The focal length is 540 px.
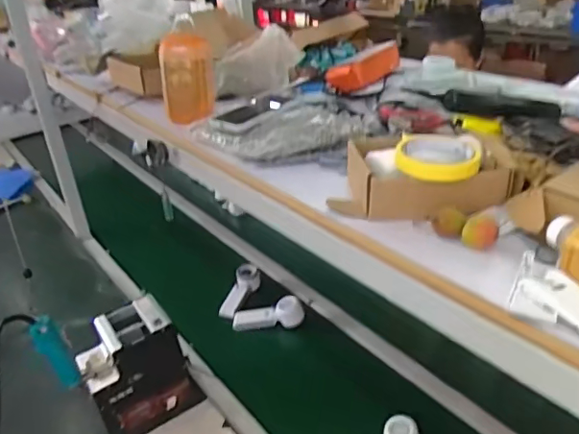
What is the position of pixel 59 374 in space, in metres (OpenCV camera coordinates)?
(-0.415, 0.285, 0.974)

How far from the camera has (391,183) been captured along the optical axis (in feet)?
1.971

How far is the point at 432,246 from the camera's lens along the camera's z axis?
0.580 m

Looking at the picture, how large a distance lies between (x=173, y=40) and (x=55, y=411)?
68.2cm

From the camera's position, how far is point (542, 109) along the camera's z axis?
794 mm

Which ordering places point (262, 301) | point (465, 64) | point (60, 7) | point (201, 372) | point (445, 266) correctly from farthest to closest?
1. point (60, 7)
2. point (465, 64)
3. point (262, 301)
4. point (201, 372)
5. point (445, 266)

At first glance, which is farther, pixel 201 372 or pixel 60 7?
pixel 60 7

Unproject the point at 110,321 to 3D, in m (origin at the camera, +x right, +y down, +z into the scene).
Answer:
(-0.348, 0.203, 1.052)

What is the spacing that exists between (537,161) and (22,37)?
4.289 ft

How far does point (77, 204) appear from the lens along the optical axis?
164.2 centimetres

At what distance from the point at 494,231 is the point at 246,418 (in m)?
0.692

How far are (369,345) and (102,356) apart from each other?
1.922 ft

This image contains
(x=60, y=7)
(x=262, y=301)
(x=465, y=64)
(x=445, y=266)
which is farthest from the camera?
(x=60, y=7)

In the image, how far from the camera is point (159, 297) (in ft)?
5.003

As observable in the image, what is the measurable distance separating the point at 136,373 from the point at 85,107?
76.3 centimetres

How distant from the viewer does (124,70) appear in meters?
1.092

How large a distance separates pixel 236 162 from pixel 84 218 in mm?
1026

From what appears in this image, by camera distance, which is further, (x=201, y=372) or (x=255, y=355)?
(x=255, y=355)

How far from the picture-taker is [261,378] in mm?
1432

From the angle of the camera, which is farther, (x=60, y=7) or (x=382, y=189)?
(x=60, y=7)

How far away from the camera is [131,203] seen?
1753mm

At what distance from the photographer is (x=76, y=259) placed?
5.479ft

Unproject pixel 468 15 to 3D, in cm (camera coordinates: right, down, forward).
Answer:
(51.6, -58.1, 154.2)
